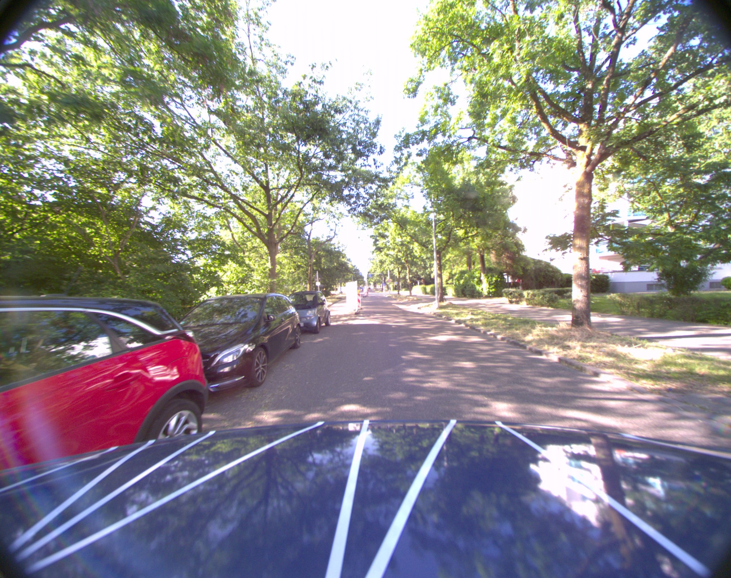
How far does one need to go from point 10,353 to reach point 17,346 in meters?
0.09

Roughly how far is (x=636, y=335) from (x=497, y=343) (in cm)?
395

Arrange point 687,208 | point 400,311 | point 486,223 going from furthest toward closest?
point 400,311
point 486,223
point 687,208

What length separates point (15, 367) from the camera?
135 centimetres

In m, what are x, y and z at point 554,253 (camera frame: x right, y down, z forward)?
(10.06, -2.06, 13.78)

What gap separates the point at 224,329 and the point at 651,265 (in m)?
13.6

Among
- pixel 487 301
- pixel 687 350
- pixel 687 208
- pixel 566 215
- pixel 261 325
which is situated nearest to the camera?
pixel 261 325

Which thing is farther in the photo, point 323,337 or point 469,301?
point 469,301

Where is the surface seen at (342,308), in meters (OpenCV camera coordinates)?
(-2.07, 1.42, 21.44)

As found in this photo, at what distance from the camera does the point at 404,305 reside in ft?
78.9

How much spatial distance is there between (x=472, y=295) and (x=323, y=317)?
19.2 metres

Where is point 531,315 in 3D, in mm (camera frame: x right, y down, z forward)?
(8146, 1172, 12735)

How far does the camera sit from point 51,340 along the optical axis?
1.57 m

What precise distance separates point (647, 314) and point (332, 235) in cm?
2418

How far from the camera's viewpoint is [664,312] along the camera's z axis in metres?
10.8

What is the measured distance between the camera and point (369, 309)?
19306 millimetres

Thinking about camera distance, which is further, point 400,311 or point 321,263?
point 321,263

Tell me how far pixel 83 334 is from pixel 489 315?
549 inches

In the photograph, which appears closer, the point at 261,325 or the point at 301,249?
the point at 261,325

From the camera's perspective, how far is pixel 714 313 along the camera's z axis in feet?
25.3

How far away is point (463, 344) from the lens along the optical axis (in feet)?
24.7

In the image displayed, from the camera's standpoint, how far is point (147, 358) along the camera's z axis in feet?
6.94

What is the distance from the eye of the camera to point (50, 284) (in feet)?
26.9
